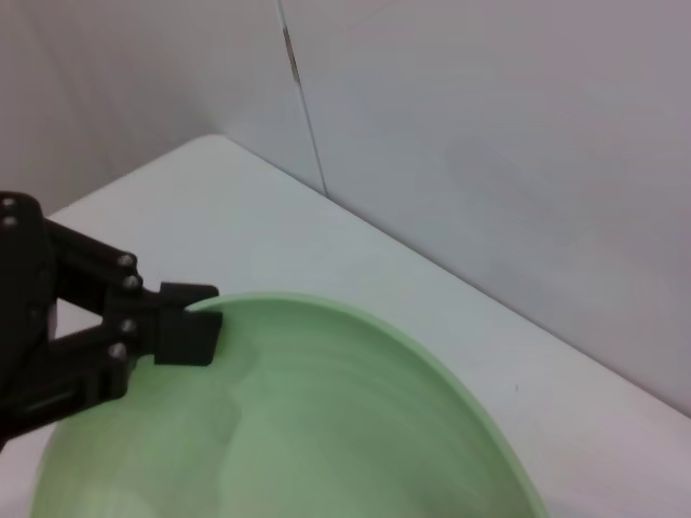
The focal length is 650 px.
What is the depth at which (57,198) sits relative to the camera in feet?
4.179

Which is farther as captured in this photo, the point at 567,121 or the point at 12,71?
the point at 12,71

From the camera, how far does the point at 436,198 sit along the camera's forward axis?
1.603ft

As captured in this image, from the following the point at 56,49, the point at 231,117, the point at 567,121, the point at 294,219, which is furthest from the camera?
the point at 56,49

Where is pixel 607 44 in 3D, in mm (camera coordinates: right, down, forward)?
(119, -101, 308)

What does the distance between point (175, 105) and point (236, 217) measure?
27.5 centimetres

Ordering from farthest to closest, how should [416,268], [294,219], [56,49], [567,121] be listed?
[56,49] → [294,219] → [416,268] → [567,121]

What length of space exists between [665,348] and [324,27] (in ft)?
1.043

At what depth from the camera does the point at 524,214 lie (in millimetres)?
420

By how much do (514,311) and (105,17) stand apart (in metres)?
0.672

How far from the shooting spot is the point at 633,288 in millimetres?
381

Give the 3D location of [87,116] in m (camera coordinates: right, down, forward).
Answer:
(-0.471, -0.258, 1.174)

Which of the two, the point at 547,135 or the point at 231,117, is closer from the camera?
the point at 547,135

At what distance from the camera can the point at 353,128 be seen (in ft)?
1.740

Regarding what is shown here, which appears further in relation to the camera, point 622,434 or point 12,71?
point 12,71

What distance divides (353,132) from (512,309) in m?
0.189

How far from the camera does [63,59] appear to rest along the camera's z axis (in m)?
1.098

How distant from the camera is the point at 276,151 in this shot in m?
0.673

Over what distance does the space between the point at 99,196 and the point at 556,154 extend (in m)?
0.510

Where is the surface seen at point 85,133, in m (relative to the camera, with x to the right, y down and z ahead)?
(-0.493, -0.235, 1.218)

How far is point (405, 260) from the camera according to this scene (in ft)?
1.798

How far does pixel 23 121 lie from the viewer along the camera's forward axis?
45.80 inches

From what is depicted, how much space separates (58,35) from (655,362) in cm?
100.9
